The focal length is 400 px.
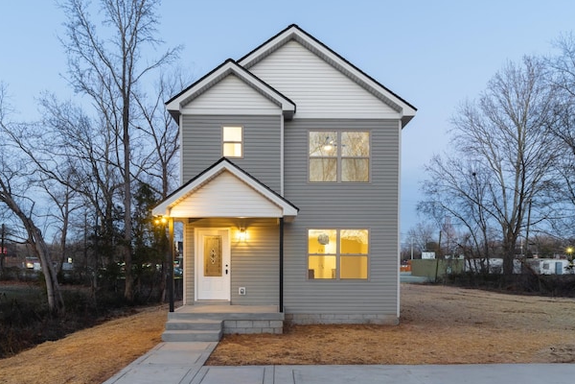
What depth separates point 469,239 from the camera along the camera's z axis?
31.0 meters

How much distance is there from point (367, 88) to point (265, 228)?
476cm

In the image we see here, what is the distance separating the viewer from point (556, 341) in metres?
9.00

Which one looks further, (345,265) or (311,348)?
(345,265)

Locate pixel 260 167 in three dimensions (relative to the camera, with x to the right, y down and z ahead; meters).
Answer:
(-0.74, -0.66, 10.77)

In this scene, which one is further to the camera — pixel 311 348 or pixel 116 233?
pixel 116 233

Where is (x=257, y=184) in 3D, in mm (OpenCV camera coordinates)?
(-722, -173, 9570)

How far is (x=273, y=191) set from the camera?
980 centimetres

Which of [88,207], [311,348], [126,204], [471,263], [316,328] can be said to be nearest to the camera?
[311,348]

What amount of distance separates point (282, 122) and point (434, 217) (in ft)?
78.7

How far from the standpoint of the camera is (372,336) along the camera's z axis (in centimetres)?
930

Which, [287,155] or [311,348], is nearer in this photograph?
[311,348]

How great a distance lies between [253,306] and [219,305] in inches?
34.8

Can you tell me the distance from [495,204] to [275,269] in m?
22.4

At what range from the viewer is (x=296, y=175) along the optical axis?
11.0 meters

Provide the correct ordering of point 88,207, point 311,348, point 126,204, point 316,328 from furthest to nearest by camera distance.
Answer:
point 88,207, point 126,204, point 316,328, point 311,348

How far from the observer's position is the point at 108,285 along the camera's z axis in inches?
721

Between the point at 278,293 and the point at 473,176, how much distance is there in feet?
74.5

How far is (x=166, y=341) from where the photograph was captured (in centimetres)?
864

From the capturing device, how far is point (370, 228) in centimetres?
1098

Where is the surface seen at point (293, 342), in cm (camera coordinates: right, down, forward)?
(13, 324, 863)

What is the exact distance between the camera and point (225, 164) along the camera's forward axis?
9541 mm

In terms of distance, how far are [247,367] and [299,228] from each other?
4.84m
